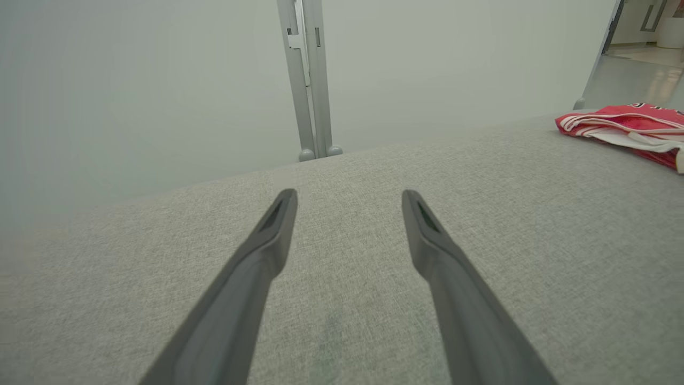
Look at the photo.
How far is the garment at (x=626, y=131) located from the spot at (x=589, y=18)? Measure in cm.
69.7 centimeters or so.
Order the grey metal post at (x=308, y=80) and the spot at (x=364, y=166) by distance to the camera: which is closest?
Going with the spot at (x=364, y=166).
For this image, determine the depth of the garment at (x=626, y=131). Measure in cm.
Roughly 29.3 centimeters.
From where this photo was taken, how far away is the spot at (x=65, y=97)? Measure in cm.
Estimated at 44.4 centimeters.
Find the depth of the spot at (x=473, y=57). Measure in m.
Approximately 0.650 meters.
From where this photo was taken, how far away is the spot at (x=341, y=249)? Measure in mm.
The camera is 186 millimeters from the spot at (x=341, y=249).
